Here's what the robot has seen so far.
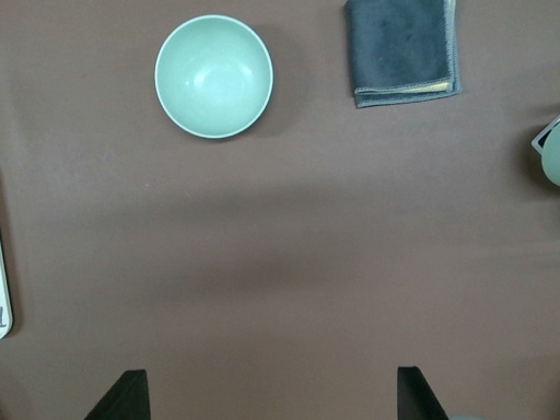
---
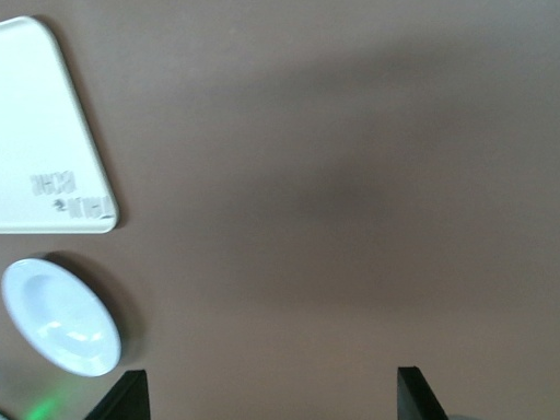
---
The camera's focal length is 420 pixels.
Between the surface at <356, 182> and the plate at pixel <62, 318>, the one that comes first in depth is the surface at <356, 182>.
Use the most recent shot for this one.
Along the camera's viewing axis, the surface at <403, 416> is 13.6 cm out.
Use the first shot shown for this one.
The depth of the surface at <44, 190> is 58.8 cm.
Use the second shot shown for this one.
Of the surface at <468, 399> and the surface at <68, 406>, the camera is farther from the surface at <68, 406>.
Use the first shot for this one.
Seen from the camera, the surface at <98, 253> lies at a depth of 58.6 cm.
